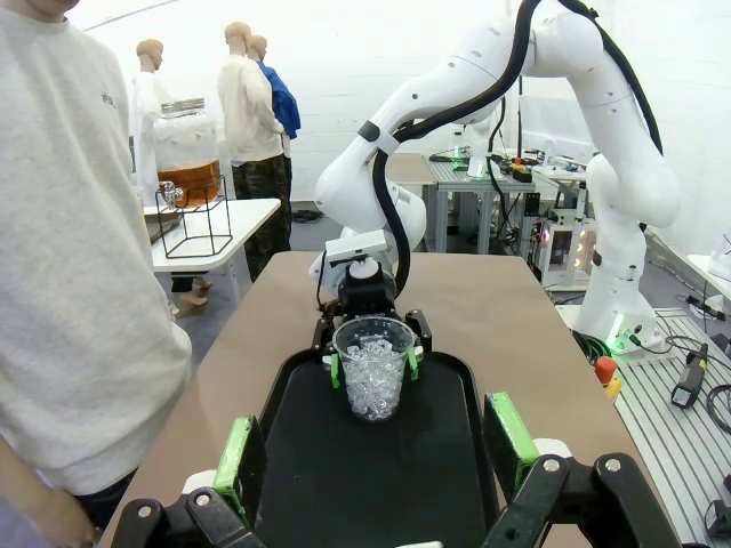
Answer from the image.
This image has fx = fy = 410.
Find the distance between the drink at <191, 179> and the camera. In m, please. about 0.851 meters
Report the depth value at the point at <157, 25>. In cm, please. about 318.4 centimeters
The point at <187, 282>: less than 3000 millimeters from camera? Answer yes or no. yes
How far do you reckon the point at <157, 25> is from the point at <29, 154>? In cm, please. about 437.3 centimeters
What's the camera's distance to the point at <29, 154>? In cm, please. about 27.4 centimeters
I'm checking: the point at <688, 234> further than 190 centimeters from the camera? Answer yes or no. yes
